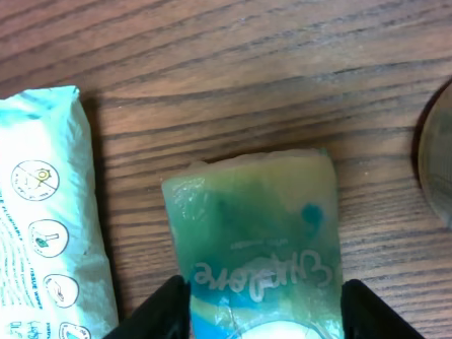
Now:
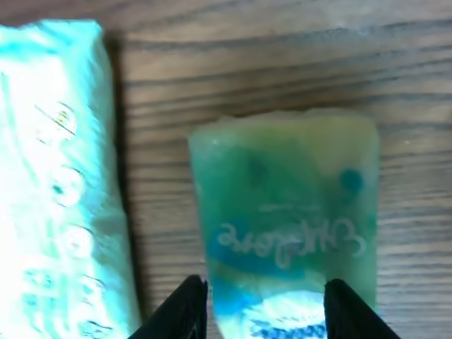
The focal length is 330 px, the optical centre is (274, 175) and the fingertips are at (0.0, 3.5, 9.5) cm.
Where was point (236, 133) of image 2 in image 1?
[205, 178]
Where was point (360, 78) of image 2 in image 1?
[318, 119]
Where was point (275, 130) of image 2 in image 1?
[240, 173]
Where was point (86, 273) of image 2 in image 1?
[71, 321]
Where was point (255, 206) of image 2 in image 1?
[228, 244]
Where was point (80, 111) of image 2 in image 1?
[61, 167]
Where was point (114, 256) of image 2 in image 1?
[98, 302]
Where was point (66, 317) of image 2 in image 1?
out of view
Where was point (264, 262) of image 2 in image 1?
[240, 296]
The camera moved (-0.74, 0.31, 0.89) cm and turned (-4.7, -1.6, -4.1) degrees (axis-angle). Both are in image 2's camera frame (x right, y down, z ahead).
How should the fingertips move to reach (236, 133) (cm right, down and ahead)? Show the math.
Match in image 1: (205, 178)
Lens distortion: small
With the camera's turn undone = (205, 178) rotated by (4.7, 1.6, 4.1) degrees = (215, 146)
Parallax in x = 215 - 236 = -21 px
Pixels from centre = 215 - 274 = -59 px
Depth = (focal length * move right - pixels from centre * move ahead) / parallax = (330 * (-0.74) - (-59) * 0.89) / (-21) = (-244.2 - (-52.51)) / (-21) = -191.69 / (-21) = 9.1 cm
Right of the camera = (x - centre x) * depth / focal length = (236 - 274) * 9.1 / 330 = -1.0 cm
Down from the camera = (y - centre y) * depth / focal length = (133 - 175) * 9.1 / 330 = -1.2 cm
Offset = (right, down, depth) - fingertips = (-1.0, -1.2, 9.1) - (0.0, 3.5, 9.5) = (-1.0, -4.7, -0.4) cm
If I closed now, would that point be between the fingertips? no
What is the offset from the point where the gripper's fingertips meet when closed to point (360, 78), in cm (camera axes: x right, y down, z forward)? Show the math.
Match in image 1: (318, 119)
Lens distortion: small
With the camera's turn undone = (318, 119) rotated by (4.7, 1.6, 4.1) degrees = (333, 94)
Parallax in x = 333 - 360 = -27 px
Pixels from centre = 333 - 274 = 59 px
Depth = (focal length * move right - pixels from centre * move ahead) / parallax = (330 * (-0.74) - 59 * 0.89) / (-27) = (-244.2 - 52.51) / (-27) = -296.71 / (-27) = 11.0 cm
Right of the camera = (x - centre x) * depth / focal length = (360 - 274) * 11.0 / 330 = 2.9 cm
Down from the camera = (y - centre y) * depth / focal length = (78 - 175) * 11.0 / 330 = -3.2 cm
Offset = (right, down, depth) - fingertips = (2.9, -3.2, 11.0) - (0.0, 3.5, 9.5) = (2.9, -6.7, 1.5) cm
If I closed now, would that point be between the fingertips? no
